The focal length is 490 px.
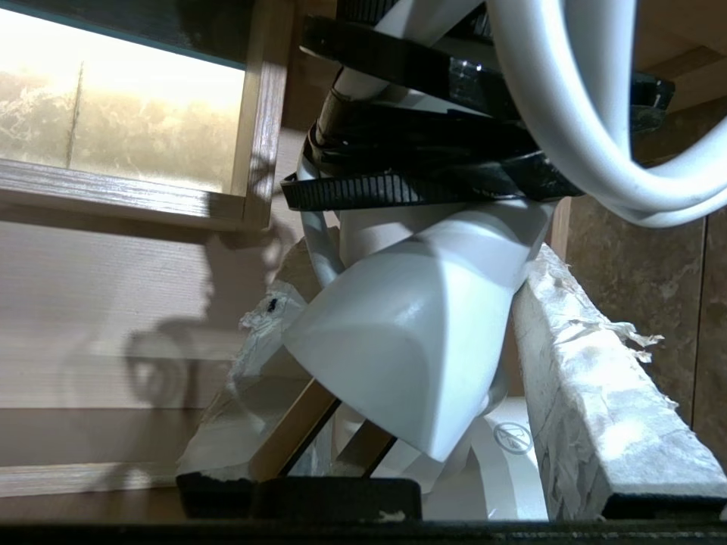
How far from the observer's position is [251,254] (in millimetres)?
456

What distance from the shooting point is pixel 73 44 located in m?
0.430

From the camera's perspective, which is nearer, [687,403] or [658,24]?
[658,24]

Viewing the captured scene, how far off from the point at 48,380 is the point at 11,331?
4.7 cm

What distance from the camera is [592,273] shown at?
521mm

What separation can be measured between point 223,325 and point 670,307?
0.408 metres

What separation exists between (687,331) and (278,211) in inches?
15.09

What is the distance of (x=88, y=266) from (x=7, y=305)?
6.4 cm

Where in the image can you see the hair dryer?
(419, 341)

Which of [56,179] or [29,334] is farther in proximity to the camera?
[29,334]

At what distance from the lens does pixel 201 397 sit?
44.2 centimetres

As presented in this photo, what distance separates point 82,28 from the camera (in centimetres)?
43.3

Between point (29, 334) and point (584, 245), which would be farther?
point (584, 245)

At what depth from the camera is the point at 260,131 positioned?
13.41 inches

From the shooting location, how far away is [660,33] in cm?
33.4

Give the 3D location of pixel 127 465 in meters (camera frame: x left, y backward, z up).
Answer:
(0.153, -0.324, -0.126)

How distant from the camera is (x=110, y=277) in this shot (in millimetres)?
416

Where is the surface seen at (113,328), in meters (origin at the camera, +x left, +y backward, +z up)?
(0.208, -0.417, -0.047)

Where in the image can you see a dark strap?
(419,151)
